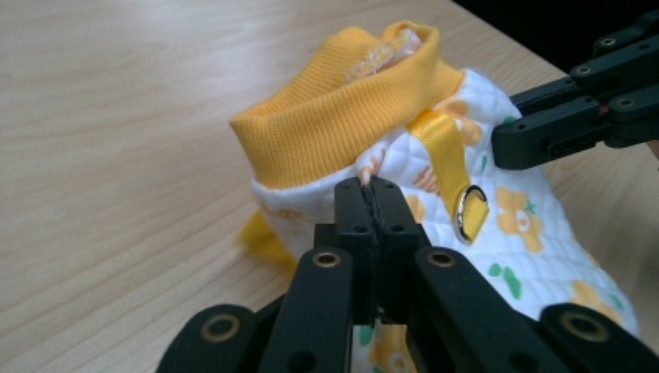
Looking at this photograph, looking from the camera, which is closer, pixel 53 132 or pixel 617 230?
pixel 53 132

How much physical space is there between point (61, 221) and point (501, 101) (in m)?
0.21

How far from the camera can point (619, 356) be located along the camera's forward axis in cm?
4.8

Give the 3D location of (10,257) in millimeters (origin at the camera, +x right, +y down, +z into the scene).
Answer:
(-145, 32, 152)

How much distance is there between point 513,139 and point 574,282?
0.196 ft

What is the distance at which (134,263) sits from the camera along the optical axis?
6.38 inches

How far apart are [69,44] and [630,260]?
1.416 feet

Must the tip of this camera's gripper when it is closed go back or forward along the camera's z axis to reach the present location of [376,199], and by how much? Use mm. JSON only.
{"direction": "back", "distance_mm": 27}

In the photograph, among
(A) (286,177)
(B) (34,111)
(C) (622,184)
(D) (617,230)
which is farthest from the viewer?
(C) (622,184)

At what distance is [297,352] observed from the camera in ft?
0.16

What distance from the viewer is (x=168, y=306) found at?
0.506 feet

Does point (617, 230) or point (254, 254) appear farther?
point (617, 230)

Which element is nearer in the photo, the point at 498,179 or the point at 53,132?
the point at 498,179

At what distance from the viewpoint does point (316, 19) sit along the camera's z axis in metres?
0.35

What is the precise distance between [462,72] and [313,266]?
0.375ft

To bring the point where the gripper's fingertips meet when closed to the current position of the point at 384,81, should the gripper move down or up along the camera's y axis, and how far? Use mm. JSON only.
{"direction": "up", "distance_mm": 44}

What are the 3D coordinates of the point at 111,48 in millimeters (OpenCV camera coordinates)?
(-163, -103, 249)

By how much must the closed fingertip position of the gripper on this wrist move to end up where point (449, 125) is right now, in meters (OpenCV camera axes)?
(0.032, -0.029, 0.003)

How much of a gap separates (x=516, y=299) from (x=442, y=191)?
0.04m

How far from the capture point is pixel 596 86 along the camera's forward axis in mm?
150

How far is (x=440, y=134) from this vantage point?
114mm

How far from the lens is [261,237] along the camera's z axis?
0.610 feet

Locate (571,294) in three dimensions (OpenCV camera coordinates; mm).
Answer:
(83, 37, 115)

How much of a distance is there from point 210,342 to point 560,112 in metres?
0.15

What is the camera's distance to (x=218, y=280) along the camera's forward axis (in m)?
0.17

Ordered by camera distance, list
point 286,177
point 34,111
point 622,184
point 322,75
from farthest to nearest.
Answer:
point 622,184
point 34,111
point 322,75
point 286,177

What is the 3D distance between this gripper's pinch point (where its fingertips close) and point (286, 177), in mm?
26
